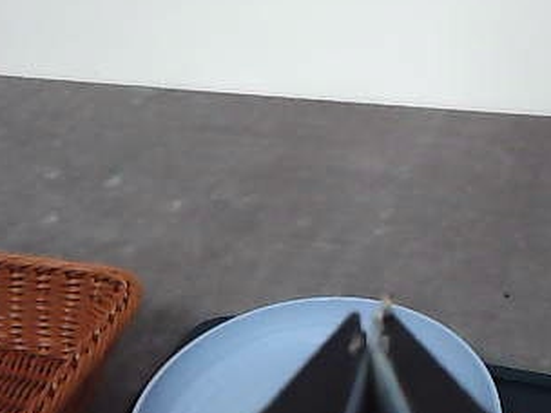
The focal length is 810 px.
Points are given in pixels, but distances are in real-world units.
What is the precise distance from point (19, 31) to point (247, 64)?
27.6cm

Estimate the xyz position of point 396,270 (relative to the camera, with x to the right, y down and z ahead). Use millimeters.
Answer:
(88, 47, 593)

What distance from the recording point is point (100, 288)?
1.700 feet

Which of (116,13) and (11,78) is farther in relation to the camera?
(11,78)

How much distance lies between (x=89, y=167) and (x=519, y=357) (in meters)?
0.449

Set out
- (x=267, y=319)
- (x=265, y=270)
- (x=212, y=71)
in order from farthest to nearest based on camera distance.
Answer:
(x=212, y=71) → (x=265, y=270) → (x=267, y=319)

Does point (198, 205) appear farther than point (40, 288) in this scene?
Yes

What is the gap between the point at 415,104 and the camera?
0.823 metres

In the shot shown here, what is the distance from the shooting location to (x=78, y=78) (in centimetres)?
96.5

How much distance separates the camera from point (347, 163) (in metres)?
0.737

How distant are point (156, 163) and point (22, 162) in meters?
0.130

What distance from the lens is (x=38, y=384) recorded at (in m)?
0.517

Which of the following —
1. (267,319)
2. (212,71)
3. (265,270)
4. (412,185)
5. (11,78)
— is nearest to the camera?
(267,319)

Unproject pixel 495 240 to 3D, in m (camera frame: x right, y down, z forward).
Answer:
(0.167, 0.026, 0.608)

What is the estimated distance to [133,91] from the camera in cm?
93.0

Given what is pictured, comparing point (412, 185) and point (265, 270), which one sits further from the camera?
point (412, 185)

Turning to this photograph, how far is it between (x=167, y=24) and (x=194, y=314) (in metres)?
0.412

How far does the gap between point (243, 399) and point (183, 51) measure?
1.635 feet

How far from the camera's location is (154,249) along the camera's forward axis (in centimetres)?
65.3

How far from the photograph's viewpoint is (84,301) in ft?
1.718

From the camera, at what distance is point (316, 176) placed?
724 millimetres

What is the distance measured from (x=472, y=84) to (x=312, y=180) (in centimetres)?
20.2

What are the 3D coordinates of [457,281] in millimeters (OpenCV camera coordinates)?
(129, 54, 573)
